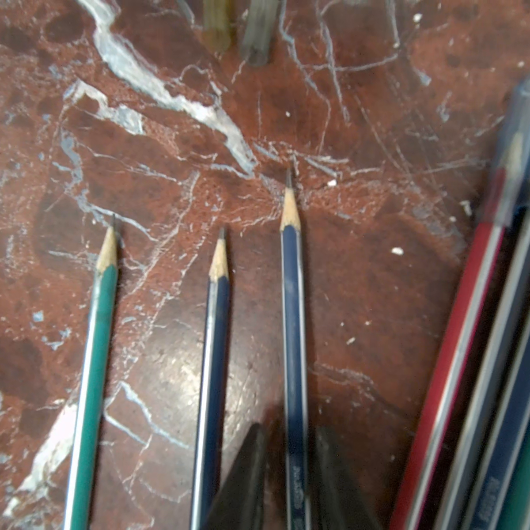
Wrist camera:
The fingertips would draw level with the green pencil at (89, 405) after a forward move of 8 mm.
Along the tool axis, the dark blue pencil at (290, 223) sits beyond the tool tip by 33 mm.
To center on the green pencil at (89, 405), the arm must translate left.
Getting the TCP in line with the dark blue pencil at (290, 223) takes 0 mm left and 55 mm up.
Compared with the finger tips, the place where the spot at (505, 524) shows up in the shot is lower.
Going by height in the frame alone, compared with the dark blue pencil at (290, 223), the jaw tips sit lower.
